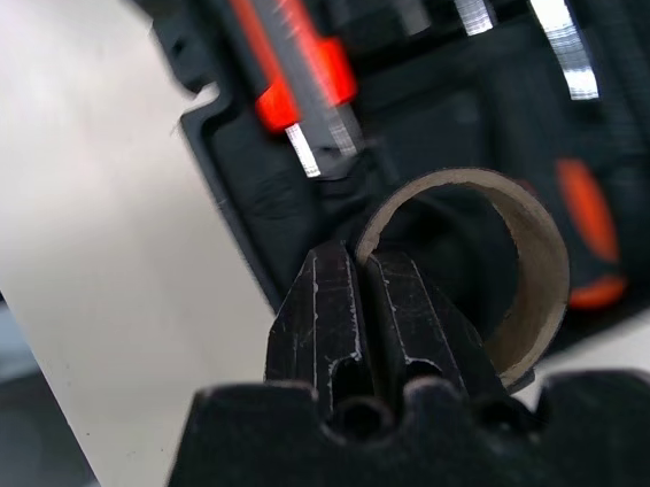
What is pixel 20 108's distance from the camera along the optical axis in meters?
0.15

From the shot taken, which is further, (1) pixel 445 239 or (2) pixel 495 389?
(1) pixel 445 239

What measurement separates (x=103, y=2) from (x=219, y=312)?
115mm

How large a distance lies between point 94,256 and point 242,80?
3.07 inches

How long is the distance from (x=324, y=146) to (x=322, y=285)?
6.5cm

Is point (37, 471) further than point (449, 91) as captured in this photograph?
Yes

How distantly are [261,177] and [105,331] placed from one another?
77 millimetres

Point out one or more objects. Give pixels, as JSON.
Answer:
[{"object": "small roll", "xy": [501, 273]}]

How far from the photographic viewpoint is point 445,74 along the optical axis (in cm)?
14.1

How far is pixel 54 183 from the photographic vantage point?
0.505 feet

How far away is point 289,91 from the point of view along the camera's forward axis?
0.446 ft

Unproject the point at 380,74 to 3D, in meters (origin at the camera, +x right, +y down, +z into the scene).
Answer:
(0.017, -0.052, 0.140)

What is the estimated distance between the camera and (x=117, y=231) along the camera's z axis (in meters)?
0.15

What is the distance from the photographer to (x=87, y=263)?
154 millimetres

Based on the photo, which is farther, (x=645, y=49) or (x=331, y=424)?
(x=645, y=49)

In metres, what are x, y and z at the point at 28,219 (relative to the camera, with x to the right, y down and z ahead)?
(-0.101, -0.008, 0.153)

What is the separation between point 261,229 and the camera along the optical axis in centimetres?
13.4

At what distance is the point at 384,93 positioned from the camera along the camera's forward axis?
0.14 meters
